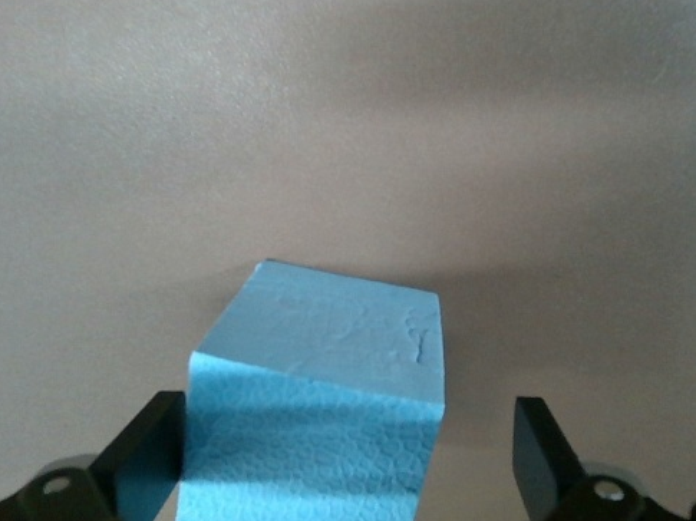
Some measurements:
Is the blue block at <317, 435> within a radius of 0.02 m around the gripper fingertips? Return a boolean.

False

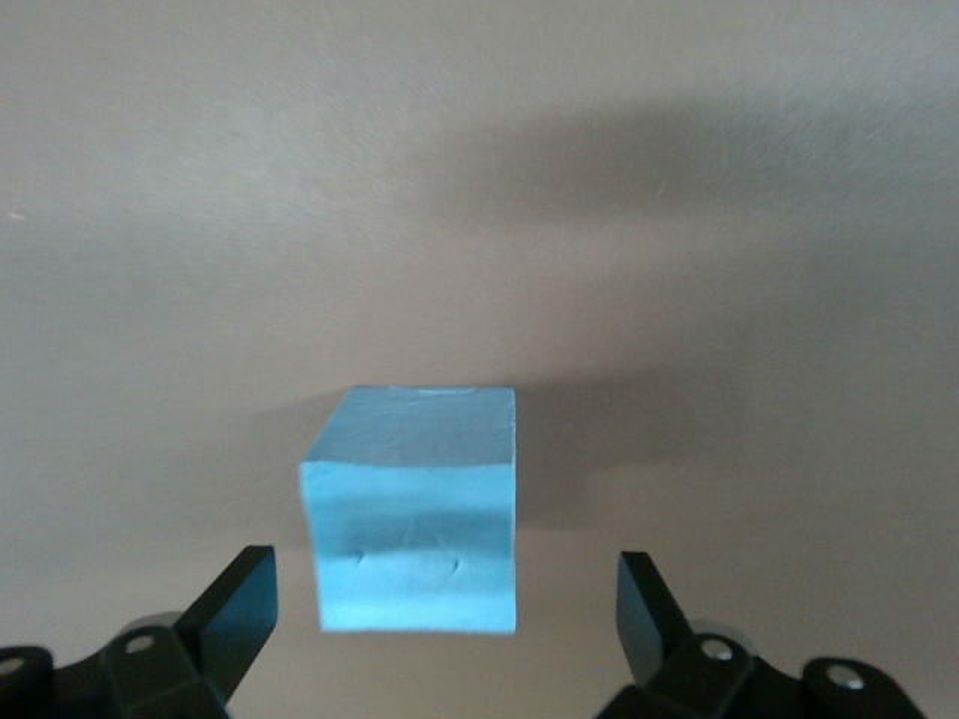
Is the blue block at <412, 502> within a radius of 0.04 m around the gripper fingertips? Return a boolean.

True

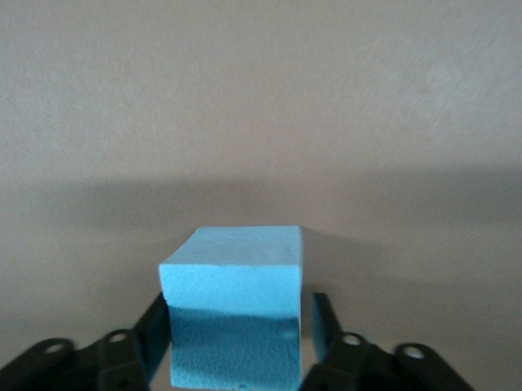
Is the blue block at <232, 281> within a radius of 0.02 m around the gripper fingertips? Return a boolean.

False

